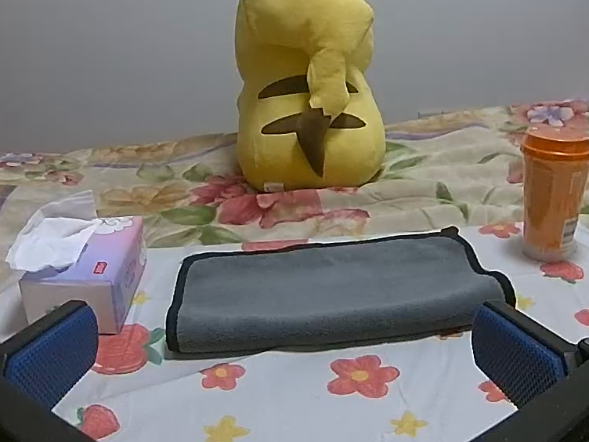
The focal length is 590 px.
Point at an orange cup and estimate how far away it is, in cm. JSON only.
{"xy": [555, 153], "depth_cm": 54.3}
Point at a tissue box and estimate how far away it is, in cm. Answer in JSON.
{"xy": [107, 270], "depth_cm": 49.1}
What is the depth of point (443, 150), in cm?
102.2
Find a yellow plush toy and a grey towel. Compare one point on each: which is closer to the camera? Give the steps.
Yellow plush toy: pixel (312, 125), depth ≈ 82.9 cm
Grey towel: pixel (416, 284), depth ≈ 52.9 cm
Depths: 52.9 < 82.9
Closer to the camera: grey towel
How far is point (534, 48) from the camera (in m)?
1.912
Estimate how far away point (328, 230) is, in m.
0.744
